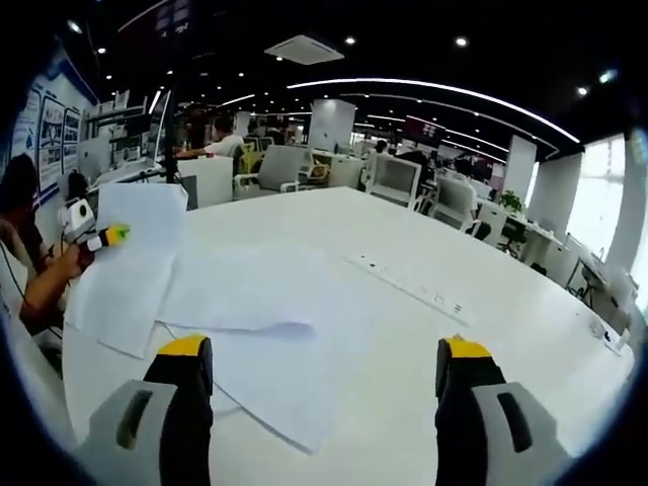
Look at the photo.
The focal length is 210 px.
The depth of the scattered papers at column 253, row 324 is 25.8cm.
Of the spot at column 444, row 229 and the spot at column 156, row 348, the one sitting further away is the spot at column 444, row 229.
The range from the camera to the spot at column 264, row 290 is 32.3cm.
The Euclidean distance from the scattered papers at column 253, row 324 to the spot at column 205, row 321 measures 6.9cm.
Of the spot at column 378, row 286 and the spot at column 205, row 321, the one with the larger depth is the spot at column 378, row 286.
The spot at column 239, row 192 and the spot at column 195, row 236 differ in depth, and the closer of them is the spot at column 195, row 236.
